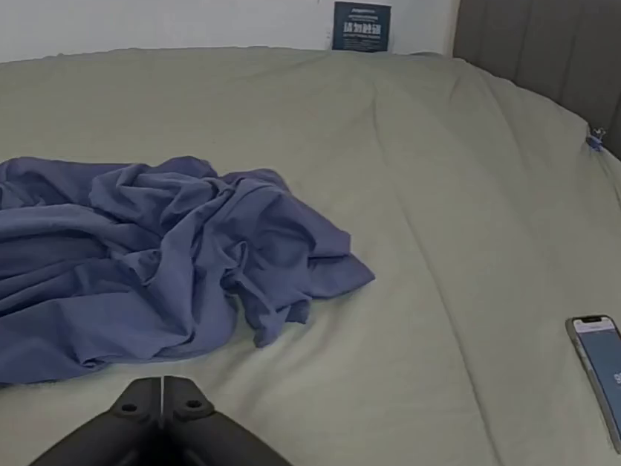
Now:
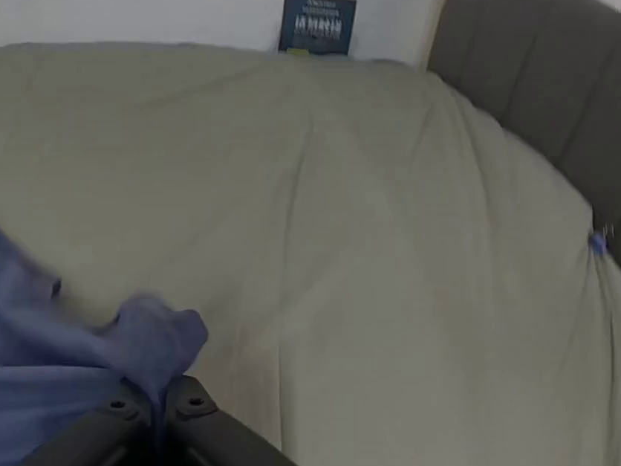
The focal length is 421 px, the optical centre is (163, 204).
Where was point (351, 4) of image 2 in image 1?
[387, 9]
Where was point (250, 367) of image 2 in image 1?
[378, 193]
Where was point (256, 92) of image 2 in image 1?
[328, 70]
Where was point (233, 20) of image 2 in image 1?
[294, 27]
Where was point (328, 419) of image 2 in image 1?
[435, 217]
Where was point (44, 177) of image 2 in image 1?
[196, 114]
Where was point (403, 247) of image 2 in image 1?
[455, 142]
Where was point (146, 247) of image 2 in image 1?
[288, 143]
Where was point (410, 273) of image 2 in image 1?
[463, 154]
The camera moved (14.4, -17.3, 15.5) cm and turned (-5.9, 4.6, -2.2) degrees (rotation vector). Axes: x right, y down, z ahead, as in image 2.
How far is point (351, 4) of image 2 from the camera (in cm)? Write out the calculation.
Match in image 1: (387, 9)
Lens distortion: too large to triangulate
Depth by eye ≈ 85.1 cm
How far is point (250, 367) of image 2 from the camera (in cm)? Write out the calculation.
Match in image 1: (378, 193)
Lens distortion: too large to triangulate
Depth by eye ≈ 30.1 cm
